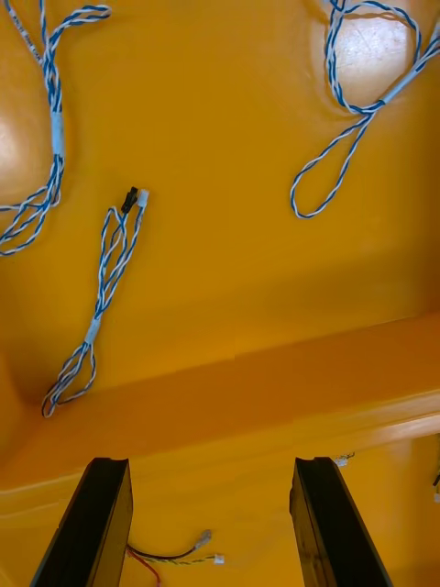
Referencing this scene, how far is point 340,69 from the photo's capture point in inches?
7.23

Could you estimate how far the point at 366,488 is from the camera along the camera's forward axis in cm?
29.4

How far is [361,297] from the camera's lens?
0.766 ft

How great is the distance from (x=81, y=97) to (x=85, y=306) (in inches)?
4.48

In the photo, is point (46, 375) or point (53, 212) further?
point (46, 375)

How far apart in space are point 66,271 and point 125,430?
0.098 m

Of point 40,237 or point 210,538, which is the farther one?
point 210,538

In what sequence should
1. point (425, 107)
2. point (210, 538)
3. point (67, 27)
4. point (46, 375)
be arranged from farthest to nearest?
point (210, 538), point (46, 375), point (425, 107), point (67, 27)

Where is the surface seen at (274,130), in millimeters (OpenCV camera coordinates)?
(33, -87, 192)

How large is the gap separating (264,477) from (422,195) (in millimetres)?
228

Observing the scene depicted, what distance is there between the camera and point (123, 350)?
0.763 feet

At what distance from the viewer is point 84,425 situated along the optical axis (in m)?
0.216

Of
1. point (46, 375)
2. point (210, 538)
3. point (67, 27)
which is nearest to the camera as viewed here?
point (67, 27)

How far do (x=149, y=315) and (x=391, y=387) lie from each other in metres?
0.143

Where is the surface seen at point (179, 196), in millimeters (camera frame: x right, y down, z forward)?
(-18, -53, 201)

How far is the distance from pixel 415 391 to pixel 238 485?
0.162 meters

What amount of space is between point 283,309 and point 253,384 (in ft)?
0.168

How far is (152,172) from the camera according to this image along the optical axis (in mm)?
195

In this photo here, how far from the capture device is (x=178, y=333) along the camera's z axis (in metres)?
0.231

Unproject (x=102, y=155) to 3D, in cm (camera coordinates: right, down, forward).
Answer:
(-5.8, -7.3, 19.0)

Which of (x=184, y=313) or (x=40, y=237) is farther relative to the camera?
(x=184, y=313)

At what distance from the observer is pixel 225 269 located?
0.716ft

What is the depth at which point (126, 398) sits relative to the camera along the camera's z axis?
0.231 meters
